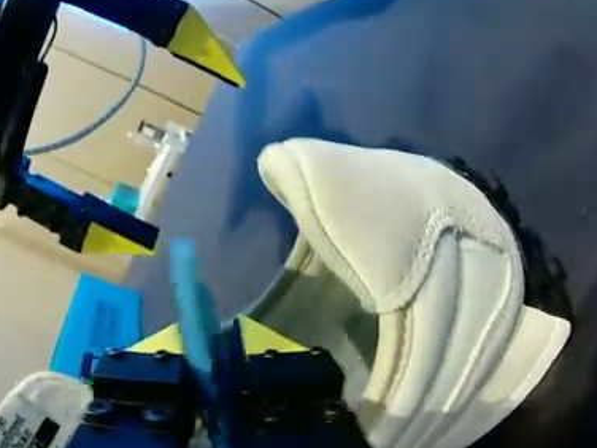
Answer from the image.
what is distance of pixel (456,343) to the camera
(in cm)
7.3 cm
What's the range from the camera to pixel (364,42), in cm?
30.2 cm
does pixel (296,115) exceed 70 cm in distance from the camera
no
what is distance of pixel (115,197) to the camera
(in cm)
165.8 cm
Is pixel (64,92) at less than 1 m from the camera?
no
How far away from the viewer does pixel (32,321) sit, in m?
1.759 m
